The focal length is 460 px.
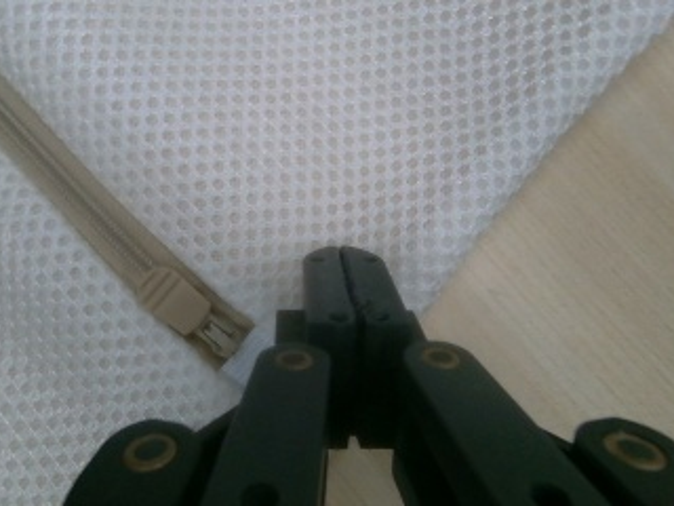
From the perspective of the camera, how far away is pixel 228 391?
9.7 centimetres

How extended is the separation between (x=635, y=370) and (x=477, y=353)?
0.039 metres

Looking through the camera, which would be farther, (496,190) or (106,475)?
(496,190)

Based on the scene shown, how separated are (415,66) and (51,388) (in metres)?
0.119

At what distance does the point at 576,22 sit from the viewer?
0.120m

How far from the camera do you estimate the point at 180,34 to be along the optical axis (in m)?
0.119

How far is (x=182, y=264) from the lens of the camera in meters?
0.104

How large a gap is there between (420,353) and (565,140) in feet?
0.259

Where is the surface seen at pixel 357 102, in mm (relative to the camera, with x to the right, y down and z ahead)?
(5, -40, 122)

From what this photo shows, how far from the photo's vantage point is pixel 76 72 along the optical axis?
0.114m

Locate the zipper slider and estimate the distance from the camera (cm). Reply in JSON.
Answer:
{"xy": [190, 306], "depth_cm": 9.7}

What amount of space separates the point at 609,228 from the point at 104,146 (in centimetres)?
13.0

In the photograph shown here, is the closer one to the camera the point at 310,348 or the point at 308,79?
the point at 310,348

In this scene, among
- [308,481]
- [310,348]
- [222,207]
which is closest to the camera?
[308,481]

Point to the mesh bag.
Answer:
[293,117]

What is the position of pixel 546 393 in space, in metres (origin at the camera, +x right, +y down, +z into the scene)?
(0.051, 0.035, 0.118)

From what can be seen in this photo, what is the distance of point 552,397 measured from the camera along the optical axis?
0.386 feet

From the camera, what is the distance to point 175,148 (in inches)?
4.55

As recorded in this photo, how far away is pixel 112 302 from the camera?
0.113 metres
